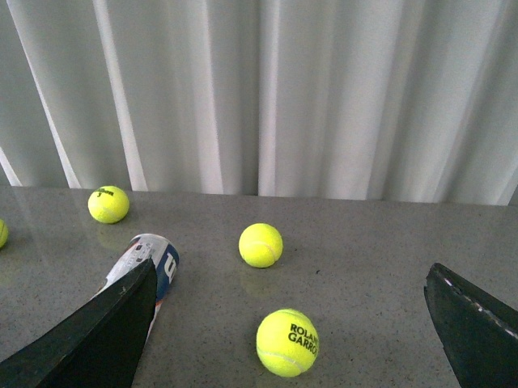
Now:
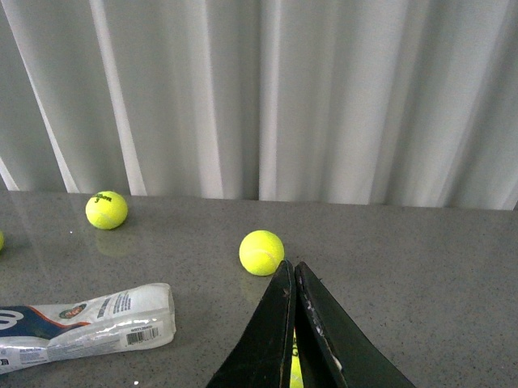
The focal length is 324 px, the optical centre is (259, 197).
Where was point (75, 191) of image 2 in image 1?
[77, 187]
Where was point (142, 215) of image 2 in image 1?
[144, 210]
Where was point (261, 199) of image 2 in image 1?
[261, 194]
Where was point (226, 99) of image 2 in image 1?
[226, 96]
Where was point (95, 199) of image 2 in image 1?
[97, 193]
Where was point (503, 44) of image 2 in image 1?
[496, 42]
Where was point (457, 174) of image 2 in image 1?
[453, 170]
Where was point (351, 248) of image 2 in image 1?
[348, 242]
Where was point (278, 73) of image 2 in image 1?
[276, 71]
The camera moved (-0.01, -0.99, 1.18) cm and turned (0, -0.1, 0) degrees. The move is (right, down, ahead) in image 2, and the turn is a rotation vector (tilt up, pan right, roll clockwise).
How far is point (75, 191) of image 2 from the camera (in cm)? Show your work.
Same point in image 1: (77, 187)
Lens distortion: small
Corrected for the turn = (77, 187) rotated by (0, 0.1, 0) degrees = (78, 187)
Disparity in y = 187 - 191 = -4 px, too small to triangulate
Depth ~ 71.3 cm
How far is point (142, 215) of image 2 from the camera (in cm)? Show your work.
Same point in image 1: (144, 210)
Lens distortion: small
Corrected for the turn = (144, 210) rotated by (0, 0.1, 0) degrees = (145, 210)
Disparity in y = 210 - 215 = -5 px, too small to triangulate
Depth ~ 64.1 cm
